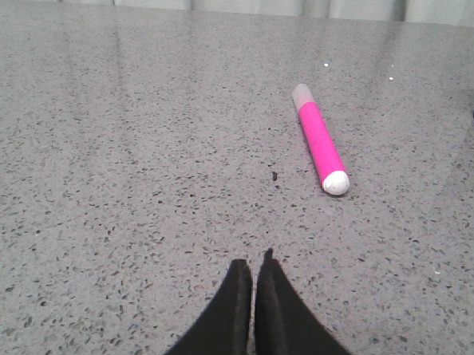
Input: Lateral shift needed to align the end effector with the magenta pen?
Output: 43 mm to the right.
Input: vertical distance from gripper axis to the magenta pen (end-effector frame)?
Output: 6 mm up.
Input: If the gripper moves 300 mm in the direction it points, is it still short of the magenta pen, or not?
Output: Nope.
